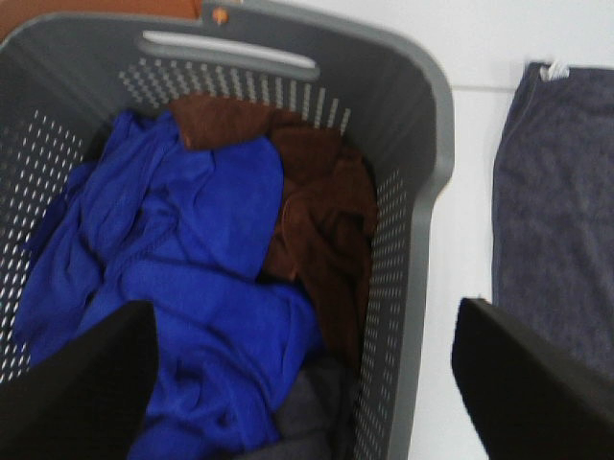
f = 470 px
Nearest to the fingers out of the towel at 556,212 and the blue cloth at 174,269?
the blue cloth
Lateral offset, tool tip to the brown cloth at 317,212? In centimeters, please.
right by 1.3 cm
L/R offset to the grey perforated basket at 432,126 from the tips? In centimeters, please.
right by 6.9 cm
Project the fingertip-to-grey perforated basket at 432,126 vector onto the approach axis: how long is it? In centimeters, please.
14.5 cm
Suppose you drive the end effector forward by 19 cm. Would you still come up short of the brown cloth at 317,212?
yes
